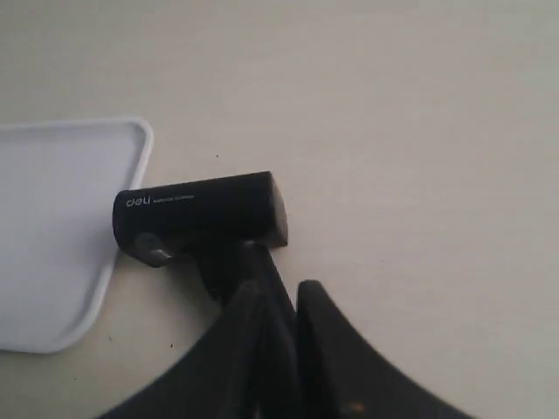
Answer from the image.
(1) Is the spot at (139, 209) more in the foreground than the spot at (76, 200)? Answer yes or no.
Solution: Yes.
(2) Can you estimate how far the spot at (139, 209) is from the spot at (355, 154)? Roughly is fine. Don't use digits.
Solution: Six inches.
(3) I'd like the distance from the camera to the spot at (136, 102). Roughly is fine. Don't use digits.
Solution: Fifteen inches.
